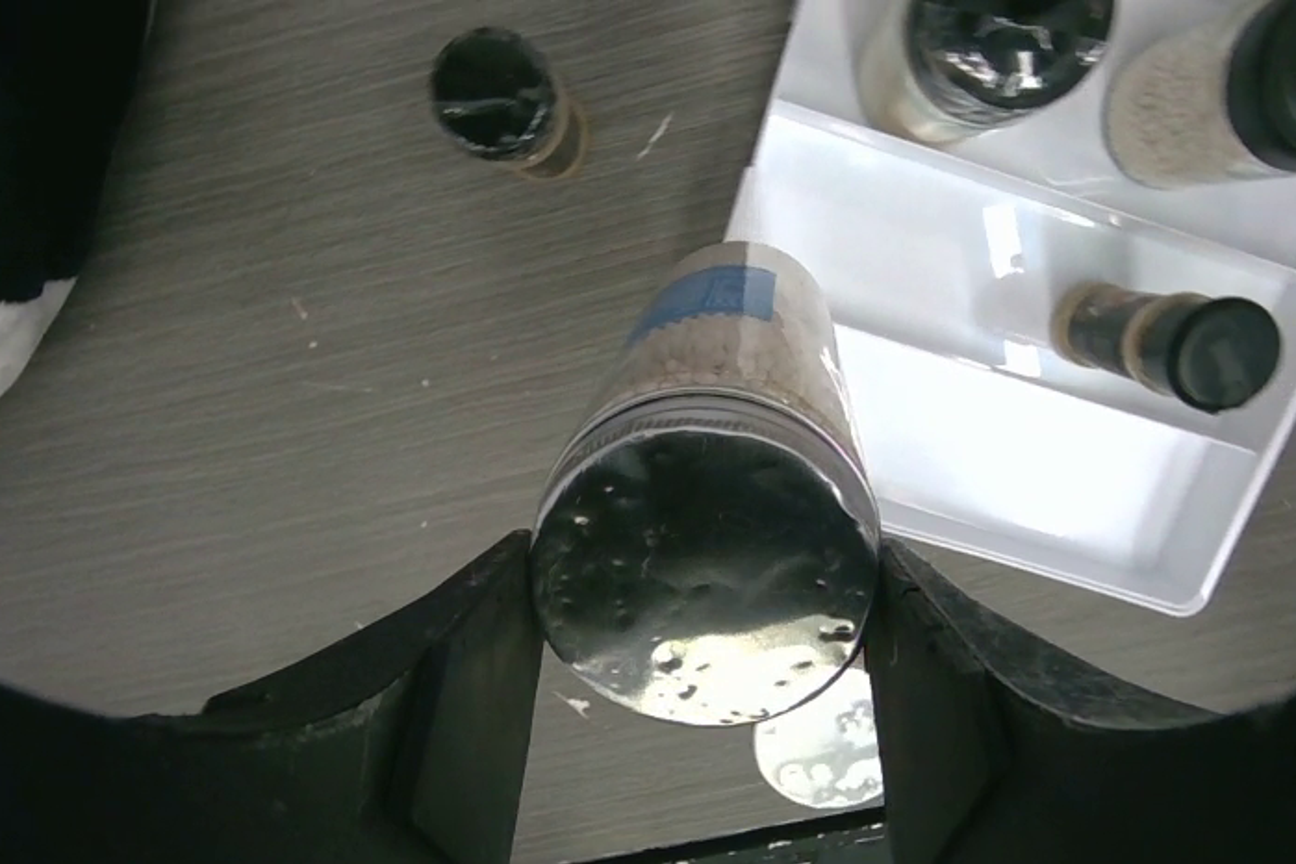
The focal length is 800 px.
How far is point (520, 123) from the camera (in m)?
0.260
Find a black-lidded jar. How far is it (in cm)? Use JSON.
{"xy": [1191, 343], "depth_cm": 27.9}
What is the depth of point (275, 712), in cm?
6.3
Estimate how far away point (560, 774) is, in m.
0.447
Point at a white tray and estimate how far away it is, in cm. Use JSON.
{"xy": [1050, 471], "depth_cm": 40.2}
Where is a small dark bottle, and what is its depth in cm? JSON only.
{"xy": [508, 112], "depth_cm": 25.9}
